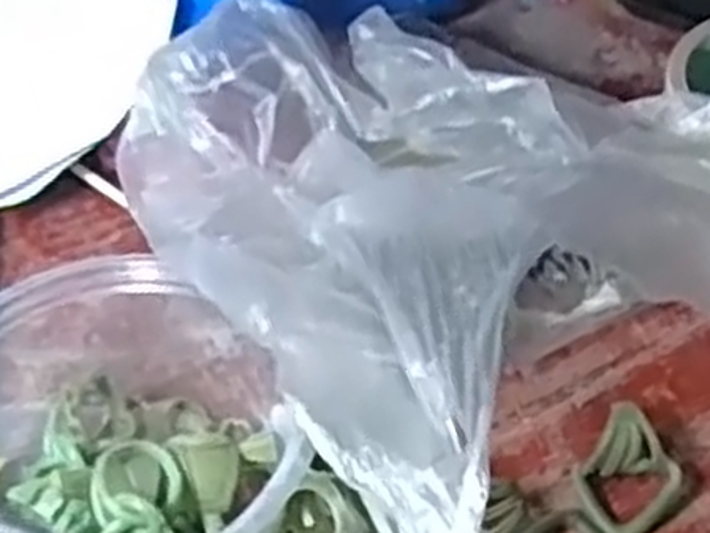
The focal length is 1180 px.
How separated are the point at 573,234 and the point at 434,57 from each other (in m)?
0.110

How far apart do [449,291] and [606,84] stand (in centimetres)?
25.7

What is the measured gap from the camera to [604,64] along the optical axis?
511 millimetres

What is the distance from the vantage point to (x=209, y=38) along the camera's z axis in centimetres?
38.7

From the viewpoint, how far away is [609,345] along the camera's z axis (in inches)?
15.69

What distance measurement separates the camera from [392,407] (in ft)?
0.880

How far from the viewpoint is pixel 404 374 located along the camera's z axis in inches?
10.94

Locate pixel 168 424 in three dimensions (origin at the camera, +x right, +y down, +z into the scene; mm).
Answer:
(-58, 50, 371)

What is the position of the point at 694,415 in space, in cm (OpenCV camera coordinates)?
(11.0, 4.8, 37.2)

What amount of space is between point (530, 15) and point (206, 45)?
0.659 feet

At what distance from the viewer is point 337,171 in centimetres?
38.8

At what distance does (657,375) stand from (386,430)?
0.156 metres

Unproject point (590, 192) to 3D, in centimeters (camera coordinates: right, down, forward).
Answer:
(6.1, -1.9, 30.5)

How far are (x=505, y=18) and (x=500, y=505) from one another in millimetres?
273

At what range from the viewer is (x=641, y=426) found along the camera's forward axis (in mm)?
347

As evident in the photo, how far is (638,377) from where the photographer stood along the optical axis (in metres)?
0.386

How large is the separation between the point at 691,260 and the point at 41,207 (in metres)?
0.270

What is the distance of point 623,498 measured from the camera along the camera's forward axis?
35.6 centimetres
